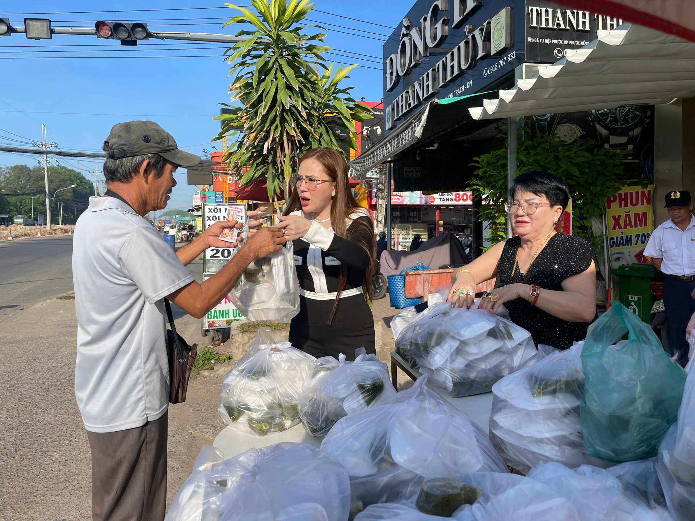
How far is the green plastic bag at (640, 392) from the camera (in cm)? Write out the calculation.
Edge pixels: (619, 301), (619, 463)
Actual size: about 34.1 cm
Size in pixels = 463 - 301 = 162 px
Focal length: about 480 px
Depth = focal length * actual size / size in pixels = 480 * 34.1 / 162 = 101.0 cm
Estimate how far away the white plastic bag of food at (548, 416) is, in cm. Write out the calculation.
Edge pixels: (578, 341), (603, 467)
Actual size: about 32.2 cm
Size in pixels = sqrt((603 - 578)^2 + (467 - 341)^2) = 128 px
Depth = focal length * actual size / size in pixels = 480 * 32.2 / 128 = 120.8 cm
